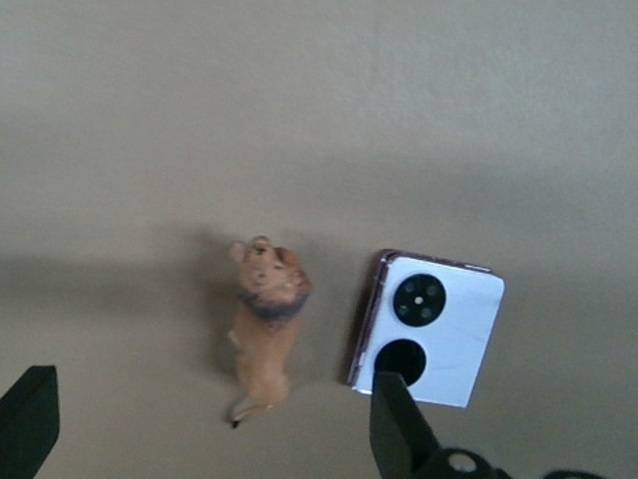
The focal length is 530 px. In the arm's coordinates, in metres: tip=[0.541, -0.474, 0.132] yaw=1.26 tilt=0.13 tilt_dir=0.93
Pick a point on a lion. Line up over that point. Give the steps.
Lion: pixel (277, 288)
Where the gripper would land: (201, 281)
Error right in the picture ≈ 0.031 m
Error up in the picture ≈ 0.015 m
Picture right, in the arm's axes = (cos(yaw), sin(yaw)) = (cos(1.26), sin(1.26)) = (0.306, 0.952)
Picture up, in the arm's axes = (-sin(yaw), cos(yaw)) = (-0.952, 0.306)
Move = error right × picture right + error up × picture up = 0.031 × (0.306, 0.952) + 0.015 × (-0.952, 0.306) = (-0.005, 0.034) m
Target = tip + move = (0.541, -0.474) + (-0.005, 0.034) = (0.536, -0.440) m
Length of the move = √((-0.005)² + 0.034²) = 0.034 m
Lined up already (within 0.02 m)? 0.034 ≥ 0.02, so no
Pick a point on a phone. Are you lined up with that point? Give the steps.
Phone: pixel (432, 306)
Where the gripper would land: (201, 281)
Error right in the picture ≈ 0.131 m
Error up in the picture ≈ -0.018 m
Picture right, in the arm's axes = (cos(yaw), sin(yaw)) = (cos(1.26), sin(1.26)) = (0.306, 0.952)
Picture up, in the arm's axes = (-sin(yaw), cos(yaw)) = (-0.952, 0.306)
Move = error right × picture right + error up × picture up = 0.131 × (0.306, 0.952) + (-0.018) × (-0.952, 0.306) = (0.057, 0.119) m
Target = tip + move = (0.541, -0.474) + (0.057, 0.119) = (0.598, -0.355) m
Length of the move = √(0.057² + 0.119²) = 0.132 m
Lined up (within 0.02 m)? 0.132 ≥ 0.02, so no
